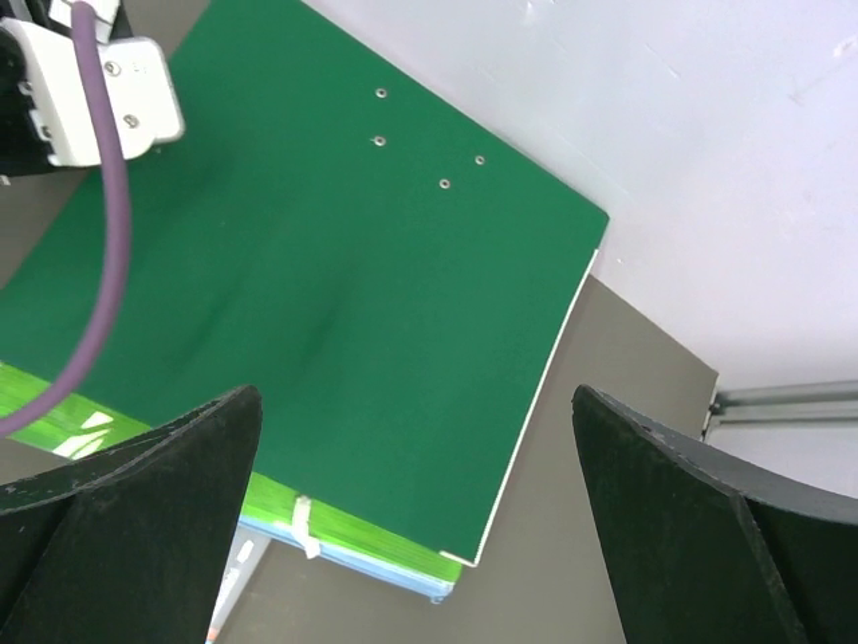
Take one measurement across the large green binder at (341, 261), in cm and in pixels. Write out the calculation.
Actual span ≈ 28.5 cm
Edges: (261, 472), (412, 80)
Apparent span = √((412 - 261)² + (472 - 80)²) = 420 px
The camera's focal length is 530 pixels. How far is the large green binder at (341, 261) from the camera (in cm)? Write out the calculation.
Distance from the camera = focal length · actual span / apparent span = 530 · 28.5 / 420 = 36.0 cm
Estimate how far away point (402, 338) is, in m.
0.34
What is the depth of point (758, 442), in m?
0.52
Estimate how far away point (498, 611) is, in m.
0.41
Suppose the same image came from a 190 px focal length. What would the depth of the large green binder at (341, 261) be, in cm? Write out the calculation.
Distance from the camera = focal length · actual span / apparent span = 190 · 28.5 / 420 = 12.9 cm
